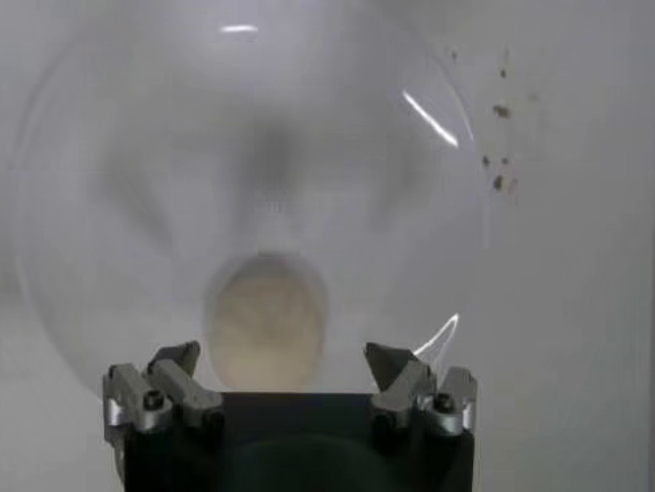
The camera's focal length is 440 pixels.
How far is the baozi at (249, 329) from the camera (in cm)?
31.4
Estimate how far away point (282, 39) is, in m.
0.30
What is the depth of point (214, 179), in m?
0.30
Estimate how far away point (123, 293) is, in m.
0.29
